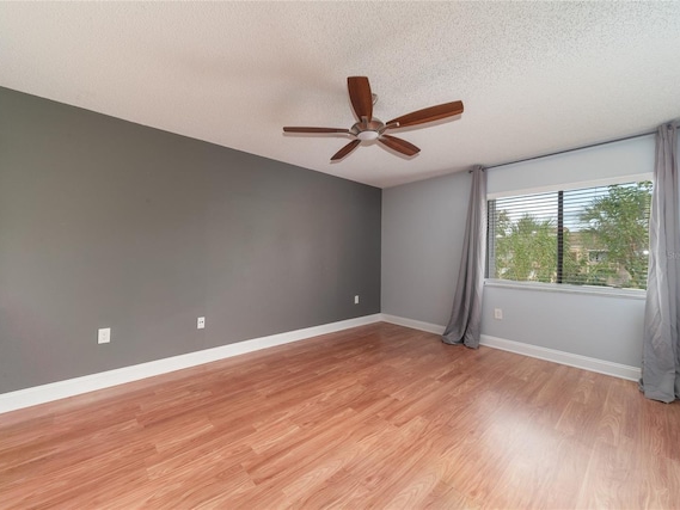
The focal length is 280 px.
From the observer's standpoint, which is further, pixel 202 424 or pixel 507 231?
pixel 507 231

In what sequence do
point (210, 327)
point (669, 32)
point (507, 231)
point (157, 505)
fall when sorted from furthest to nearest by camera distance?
1. point (507, 231)
2. point (210, 327)
3. point (669, 32)
4. point (157, 505)

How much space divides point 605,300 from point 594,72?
227 centimetres

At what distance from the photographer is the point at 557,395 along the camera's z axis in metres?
2.52

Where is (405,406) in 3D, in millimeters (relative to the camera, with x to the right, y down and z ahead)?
(506, 1191, 2252)

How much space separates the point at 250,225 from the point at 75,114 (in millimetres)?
1772

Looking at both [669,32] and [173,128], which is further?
[173,128]

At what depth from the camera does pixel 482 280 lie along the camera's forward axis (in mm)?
3773

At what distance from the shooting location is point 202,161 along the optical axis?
2962 mm

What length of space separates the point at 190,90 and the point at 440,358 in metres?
3.52

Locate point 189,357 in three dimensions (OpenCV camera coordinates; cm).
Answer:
(-157, 106, 285)

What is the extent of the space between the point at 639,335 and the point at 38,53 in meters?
5.26

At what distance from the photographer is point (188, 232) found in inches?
113

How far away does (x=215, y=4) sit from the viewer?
136cm

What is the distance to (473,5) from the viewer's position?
1.40 m

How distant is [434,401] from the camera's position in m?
2.34

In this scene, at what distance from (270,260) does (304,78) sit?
2199 mm

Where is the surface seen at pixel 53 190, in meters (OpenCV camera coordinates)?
(-2.30, -0.52, 2.16)

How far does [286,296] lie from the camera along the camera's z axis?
3.74 m

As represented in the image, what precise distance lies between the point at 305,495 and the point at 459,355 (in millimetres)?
2575

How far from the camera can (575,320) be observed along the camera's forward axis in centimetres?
320

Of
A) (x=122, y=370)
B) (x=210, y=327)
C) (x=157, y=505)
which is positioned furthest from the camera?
(x=210, y=327)

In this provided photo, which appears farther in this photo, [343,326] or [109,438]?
[343,326]
